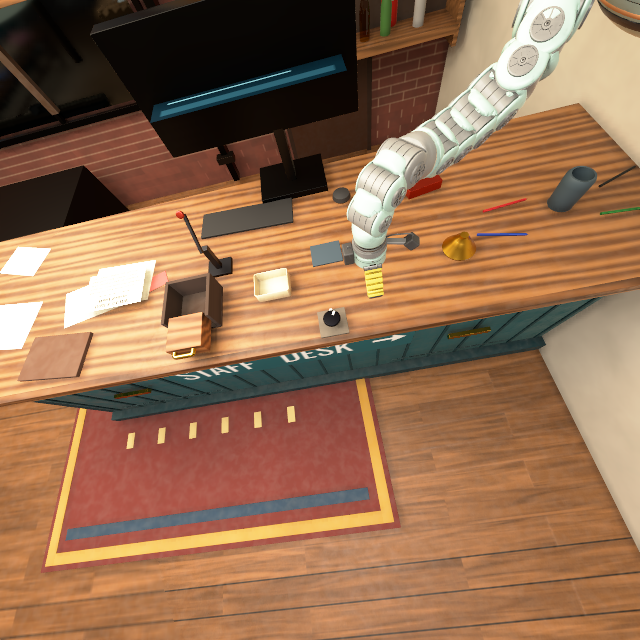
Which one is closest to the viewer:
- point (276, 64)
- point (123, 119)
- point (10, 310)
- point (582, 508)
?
point (276, 64)

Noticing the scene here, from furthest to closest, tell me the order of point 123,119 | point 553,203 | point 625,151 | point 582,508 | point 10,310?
point 123,119 > point 582,508 > point 10,310 > point 625,151 > point 553,203

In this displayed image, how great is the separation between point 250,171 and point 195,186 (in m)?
0.616

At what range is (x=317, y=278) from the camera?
106.8 centimetres

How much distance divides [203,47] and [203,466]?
205.4 cm

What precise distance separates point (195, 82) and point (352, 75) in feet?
1.691

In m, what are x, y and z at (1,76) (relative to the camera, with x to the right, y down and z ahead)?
(-2.238, -1.711, 1.960)

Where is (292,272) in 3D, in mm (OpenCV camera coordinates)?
(-108, -187, 1098)

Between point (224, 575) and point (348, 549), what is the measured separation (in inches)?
28.34

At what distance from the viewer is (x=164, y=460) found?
1862 mm

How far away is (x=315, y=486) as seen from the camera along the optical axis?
5.456 ft

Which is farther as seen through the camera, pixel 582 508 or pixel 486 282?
pixel 582 508

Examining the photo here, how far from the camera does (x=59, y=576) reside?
1701mm

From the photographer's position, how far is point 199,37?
0.806 metres

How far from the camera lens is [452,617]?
136.4 cm

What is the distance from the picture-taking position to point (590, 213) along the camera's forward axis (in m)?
0.999

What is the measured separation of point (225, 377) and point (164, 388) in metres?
0.378

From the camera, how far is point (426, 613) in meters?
1.384

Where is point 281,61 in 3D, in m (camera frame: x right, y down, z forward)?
(-0.122, -0.816, 0.881)

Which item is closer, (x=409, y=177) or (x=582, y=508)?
(x=409, y=177)

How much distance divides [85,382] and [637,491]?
2442mm

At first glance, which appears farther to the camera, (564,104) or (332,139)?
(332,139)

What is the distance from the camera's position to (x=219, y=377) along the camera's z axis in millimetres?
1534
